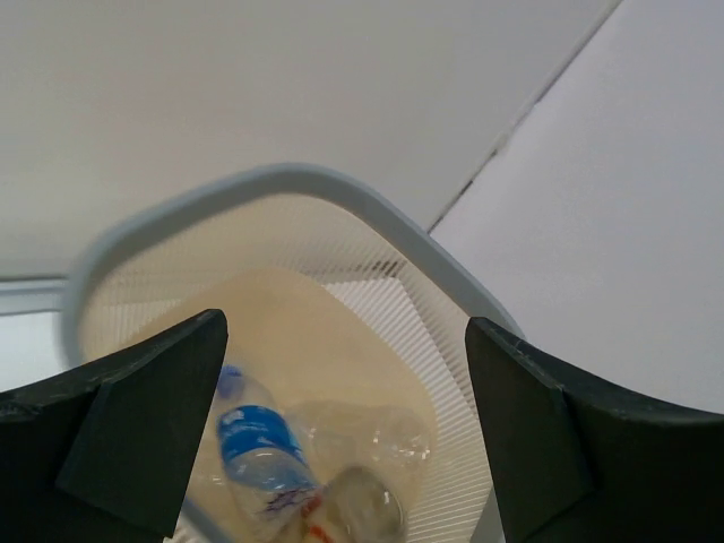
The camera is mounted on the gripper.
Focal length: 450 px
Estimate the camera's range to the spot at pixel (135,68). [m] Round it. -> around 0.35 m
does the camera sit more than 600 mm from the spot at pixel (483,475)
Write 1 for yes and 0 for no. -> 0
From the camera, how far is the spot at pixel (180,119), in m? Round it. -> around 0.40 m
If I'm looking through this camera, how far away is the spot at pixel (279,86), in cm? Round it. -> around 41 cm
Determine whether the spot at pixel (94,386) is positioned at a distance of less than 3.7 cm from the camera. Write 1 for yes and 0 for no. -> 0
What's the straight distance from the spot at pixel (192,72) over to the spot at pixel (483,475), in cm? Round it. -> around 38 cm
